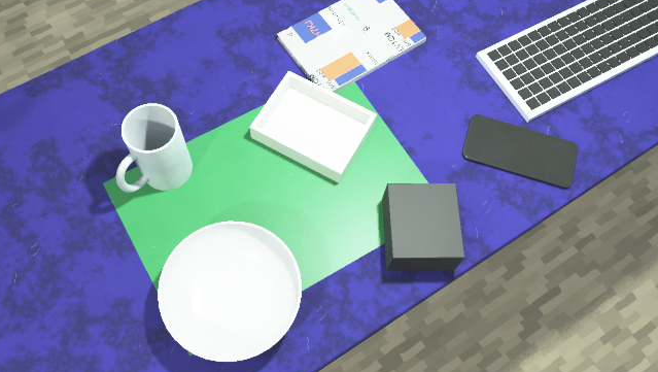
The straight-line distance between the phone at pixel <520, 151> and point <290, 264> is 36.5 cm.
The segment joining the tray at pixel <313, 126> and point <529, 239> has a length of 98.3 cm.
Relative to the camera, the phone at pixel <520, 151> sits at a depth of 86.4 cm.
The camera sees the tray at pixel <313, 126> at a depth of 86.9 cm.
The straight-line distance between point <632, 1> and the box at pixel <422, 227> is 54.1 cm.
